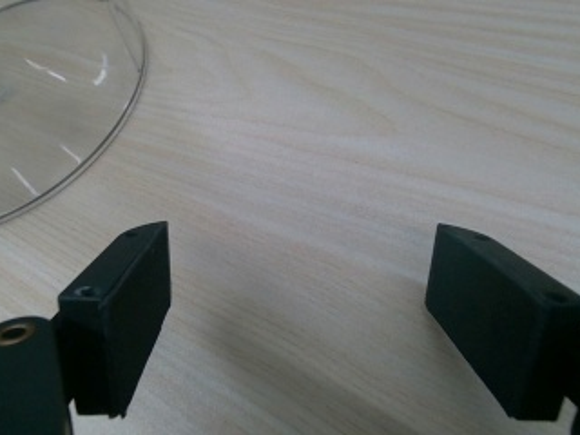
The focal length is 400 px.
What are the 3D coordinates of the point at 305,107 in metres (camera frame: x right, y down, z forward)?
(0.006, -0.041, 0.149)

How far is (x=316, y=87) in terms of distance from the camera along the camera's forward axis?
0.153 metres

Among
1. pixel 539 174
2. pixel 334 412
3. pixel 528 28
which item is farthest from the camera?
pixel 528 28

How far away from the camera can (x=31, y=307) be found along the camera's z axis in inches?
4.95

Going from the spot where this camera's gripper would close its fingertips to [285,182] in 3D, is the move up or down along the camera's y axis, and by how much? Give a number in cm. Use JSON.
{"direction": "up", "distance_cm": 1.9}

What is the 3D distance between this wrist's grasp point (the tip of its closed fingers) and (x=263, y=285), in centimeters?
1.8

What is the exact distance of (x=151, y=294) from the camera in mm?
81

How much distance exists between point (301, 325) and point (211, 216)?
1.88 inches

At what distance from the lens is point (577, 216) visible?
0.390 feet

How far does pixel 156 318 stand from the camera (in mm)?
85

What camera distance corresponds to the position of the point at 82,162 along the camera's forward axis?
0.151 metres

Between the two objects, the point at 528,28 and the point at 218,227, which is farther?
the point at 528,28

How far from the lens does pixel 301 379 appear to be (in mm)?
107

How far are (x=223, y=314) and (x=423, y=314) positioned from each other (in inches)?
2.25

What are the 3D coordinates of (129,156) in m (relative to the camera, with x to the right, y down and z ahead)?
(-0.063, -0.024, 0.149)

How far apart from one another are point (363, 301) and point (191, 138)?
88 millimetres

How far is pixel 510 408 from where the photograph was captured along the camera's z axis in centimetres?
7.0

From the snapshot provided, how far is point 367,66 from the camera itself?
0.154 m

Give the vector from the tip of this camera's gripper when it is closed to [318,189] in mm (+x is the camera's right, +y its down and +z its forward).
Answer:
(9, -16, 20)

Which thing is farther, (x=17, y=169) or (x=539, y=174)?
(x=17, y=169)

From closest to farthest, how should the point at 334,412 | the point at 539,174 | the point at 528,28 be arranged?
1. the point at 334,412
2. the point at 539,174
3. the point at 528,28

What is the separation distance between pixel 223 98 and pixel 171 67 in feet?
0.109

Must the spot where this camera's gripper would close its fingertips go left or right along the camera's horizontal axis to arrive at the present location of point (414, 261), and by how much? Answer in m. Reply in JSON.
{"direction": "right", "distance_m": 0.036}

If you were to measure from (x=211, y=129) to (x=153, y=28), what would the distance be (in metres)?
0.074

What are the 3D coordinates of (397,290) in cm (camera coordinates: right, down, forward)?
(3.1, 2.1, 11.5)

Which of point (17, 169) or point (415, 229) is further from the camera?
point (17, 169)
